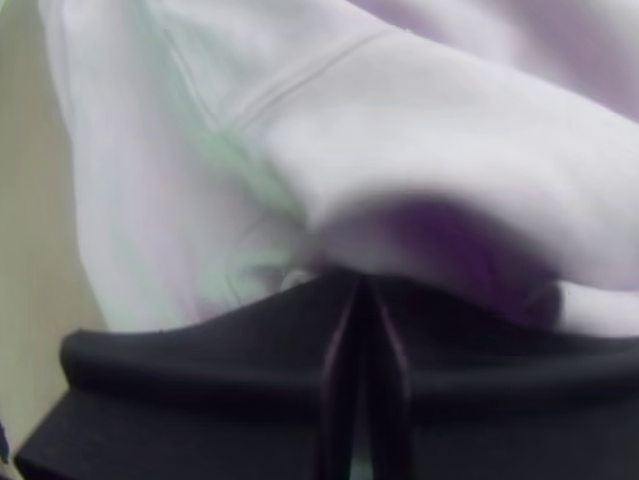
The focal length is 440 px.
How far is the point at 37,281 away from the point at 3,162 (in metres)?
0.167

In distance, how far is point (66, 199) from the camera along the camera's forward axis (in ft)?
0.777

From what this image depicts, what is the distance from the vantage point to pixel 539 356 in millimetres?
45

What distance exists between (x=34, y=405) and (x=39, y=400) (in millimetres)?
19

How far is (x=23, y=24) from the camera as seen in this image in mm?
379

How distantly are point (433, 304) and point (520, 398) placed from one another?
32 mm

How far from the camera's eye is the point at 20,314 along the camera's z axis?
286mm

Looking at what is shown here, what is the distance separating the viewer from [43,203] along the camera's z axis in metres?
0.261

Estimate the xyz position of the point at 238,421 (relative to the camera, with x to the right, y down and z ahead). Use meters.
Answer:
(-0.009, 0.019, 0.042)

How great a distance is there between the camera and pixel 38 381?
0.266 m

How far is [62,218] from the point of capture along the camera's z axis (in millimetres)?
239

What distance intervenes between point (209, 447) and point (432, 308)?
0.142 ft

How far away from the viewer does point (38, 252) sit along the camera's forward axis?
10.35 inches

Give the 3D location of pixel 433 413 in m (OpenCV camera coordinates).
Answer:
(0.011, 0.018, 0.041)

